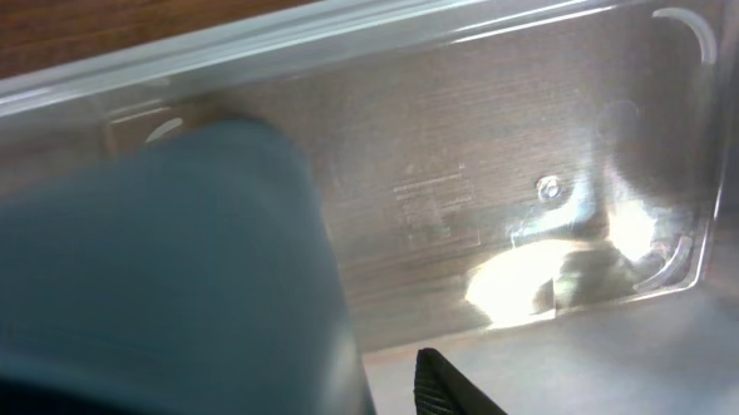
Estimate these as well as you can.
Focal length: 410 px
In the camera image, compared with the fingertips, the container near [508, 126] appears higher.
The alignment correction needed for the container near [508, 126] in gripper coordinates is 3.2 in right and 1.2 in up.
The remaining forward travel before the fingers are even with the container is 4.9 in.
